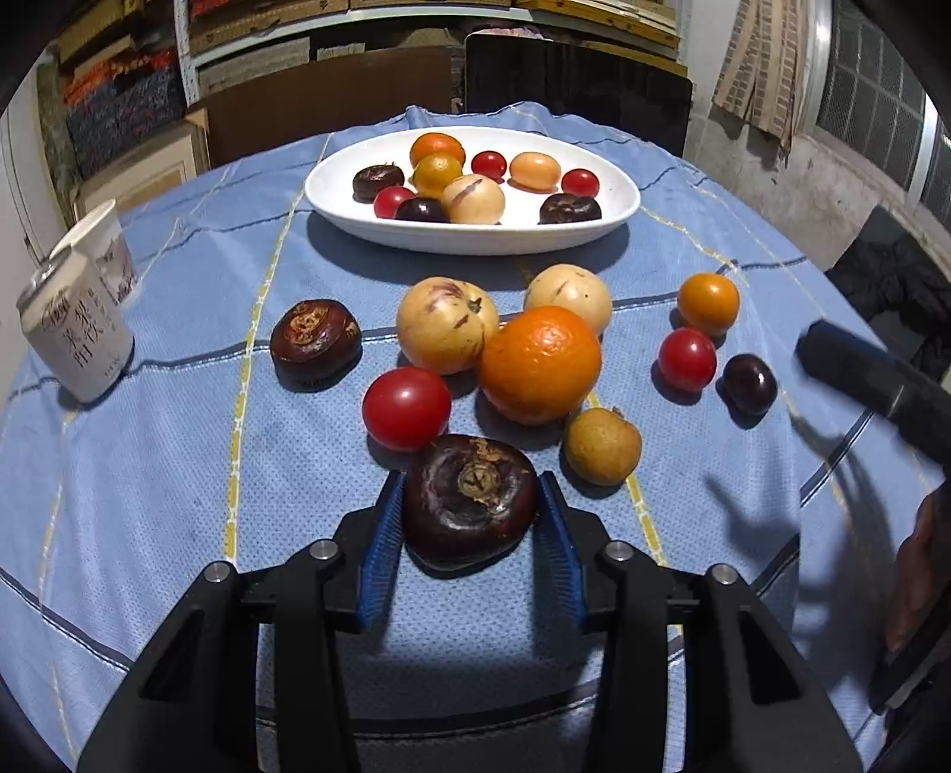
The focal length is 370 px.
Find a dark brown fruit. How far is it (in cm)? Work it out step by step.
Location: (470, 492)
Endpoints: (403, 501), (534, 513)
Apparent size = √((534 - 403)² + (513 - 501)²) = 132 px
True size ≈ 4.1 cm
Distance = focal length × true size / apparent size = 370 × 4.1 / 132 = 11.5 cm
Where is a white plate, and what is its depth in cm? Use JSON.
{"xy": [328, 186], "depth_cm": 23.6}
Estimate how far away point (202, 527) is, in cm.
11.1
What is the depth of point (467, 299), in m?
0.137
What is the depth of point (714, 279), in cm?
16.2
